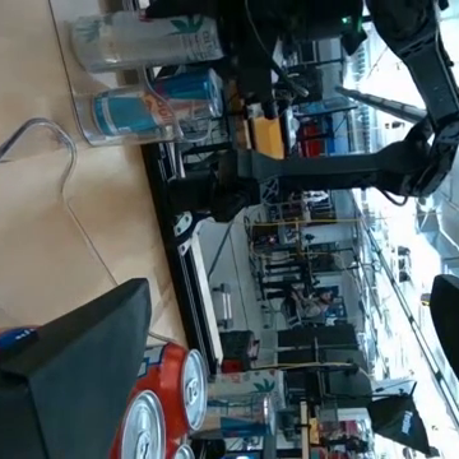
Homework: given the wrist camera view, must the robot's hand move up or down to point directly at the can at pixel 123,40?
up
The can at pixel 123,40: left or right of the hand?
left
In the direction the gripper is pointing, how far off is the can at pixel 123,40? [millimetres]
311
